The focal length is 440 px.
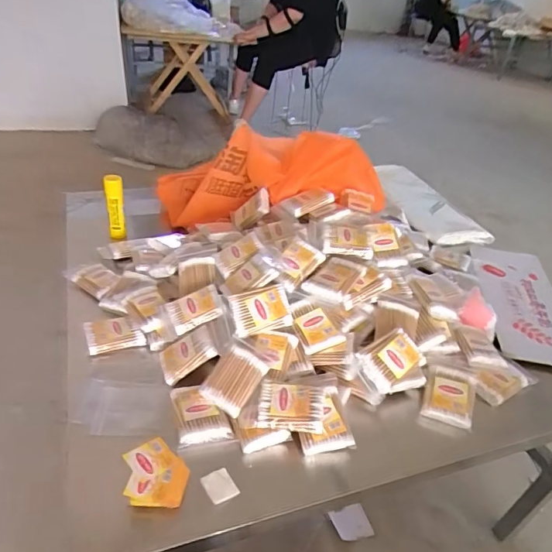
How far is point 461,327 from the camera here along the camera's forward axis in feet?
2.115

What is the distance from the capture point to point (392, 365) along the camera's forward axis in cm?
54.3

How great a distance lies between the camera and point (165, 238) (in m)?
0.767

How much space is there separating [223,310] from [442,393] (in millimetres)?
298

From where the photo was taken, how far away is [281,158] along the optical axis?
807 millimetres

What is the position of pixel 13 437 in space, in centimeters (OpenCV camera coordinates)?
(-62.3, 38.3, 99.6)

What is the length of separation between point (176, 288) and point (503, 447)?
1.604ft

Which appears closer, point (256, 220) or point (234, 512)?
point (234, 512)

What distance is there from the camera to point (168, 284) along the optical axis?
2.238 feet

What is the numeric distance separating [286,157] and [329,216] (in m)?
0.165

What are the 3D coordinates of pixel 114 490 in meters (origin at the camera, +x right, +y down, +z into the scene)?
(-0.333, 0.440, 0.861)

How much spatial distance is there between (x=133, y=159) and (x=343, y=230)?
2.030 metres

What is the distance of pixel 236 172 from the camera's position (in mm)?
810

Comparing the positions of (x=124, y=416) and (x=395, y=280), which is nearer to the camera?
(x=124, y=416)

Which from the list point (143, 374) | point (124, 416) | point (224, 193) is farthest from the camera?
point (224, 193)

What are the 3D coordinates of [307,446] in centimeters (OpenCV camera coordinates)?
(3.5, 18.7, 47.2)

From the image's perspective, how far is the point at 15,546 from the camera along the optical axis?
2.620 feet

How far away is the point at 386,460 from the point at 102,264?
1.719ft

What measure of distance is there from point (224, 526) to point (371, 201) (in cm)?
56.5

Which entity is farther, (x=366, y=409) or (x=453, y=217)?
(x=453, y=217)

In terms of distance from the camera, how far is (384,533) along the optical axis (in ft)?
2.829

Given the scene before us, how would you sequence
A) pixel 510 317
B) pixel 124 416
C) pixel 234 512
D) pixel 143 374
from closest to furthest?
pixel 234 512
pixel 124 416
pixel 143 374
pixel 510 317

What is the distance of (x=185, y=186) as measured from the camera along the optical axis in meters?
0.936
